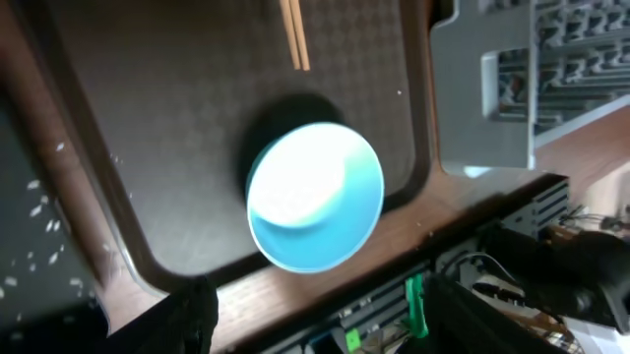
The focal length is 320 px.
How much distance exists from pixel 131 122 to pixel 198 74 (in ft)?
0.190

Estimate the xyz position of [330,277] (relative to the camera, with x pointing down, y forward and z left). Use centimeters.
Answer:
(10.5, 33.4, -1.3)

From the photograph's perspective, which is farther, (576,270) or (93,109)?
(576,270)

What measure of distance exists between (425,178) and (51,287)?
1.108 feet

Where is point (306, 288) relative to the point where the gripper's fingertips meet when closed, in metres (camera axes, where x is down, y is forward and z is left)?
(0.079, 0.228, 0.010)

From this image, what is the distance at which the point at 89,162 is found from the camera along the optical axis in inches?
8.36

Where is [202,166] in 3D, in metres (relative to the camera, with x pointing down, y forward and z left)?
(-0.008, 0.249, 0.090)

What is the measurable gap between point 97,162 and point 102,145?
12 millimetres

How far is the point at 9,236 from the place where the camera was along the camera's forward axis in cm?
20.1

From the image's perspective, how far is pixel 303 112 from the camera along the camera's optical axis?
28.0 cm

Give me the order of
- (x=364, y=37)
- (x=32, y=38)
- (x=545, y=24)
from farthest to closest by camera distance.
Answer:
(x=545, y=24)
(x=364, y=37)
(x=32, y=38)

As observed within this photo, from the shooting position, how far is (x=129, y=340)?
6.1cm

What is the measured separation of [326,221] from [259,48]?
0.536 feet

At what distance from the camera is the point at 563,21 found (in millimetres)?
400

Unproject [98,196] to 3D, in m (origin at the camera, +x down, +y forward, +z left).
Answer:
(0.012, 0.211, 0.146)

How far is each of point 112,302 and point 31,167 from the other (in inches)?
4.40

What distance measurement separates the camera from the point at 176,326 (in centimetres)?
7.3

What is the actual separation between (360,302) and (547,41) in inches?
15.46

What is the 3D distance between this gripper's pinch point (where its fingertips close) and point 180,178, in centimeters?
18.3

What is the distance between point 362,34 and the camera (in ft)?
0.957

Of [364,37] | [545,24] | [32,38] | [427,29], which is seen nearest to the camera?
[32,38]

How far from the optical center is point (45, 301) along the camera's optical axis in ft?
0.713

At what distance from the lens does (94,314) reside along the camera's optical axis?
9.14 inches

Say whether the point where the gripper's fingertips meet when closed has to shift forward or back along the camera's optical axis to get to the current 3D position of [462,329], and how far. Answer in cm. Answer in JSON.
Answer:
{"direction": "back", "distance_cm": 2.8}

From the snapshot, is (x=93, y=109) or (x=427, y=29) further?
(x=427, y=29)

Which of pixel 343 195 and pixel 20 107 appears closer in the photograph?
pixel 20 107

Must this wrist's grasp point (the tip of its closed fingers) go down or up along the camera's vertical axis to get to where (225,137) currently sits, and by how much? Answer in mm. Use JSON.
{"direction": "up", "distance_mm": 66}
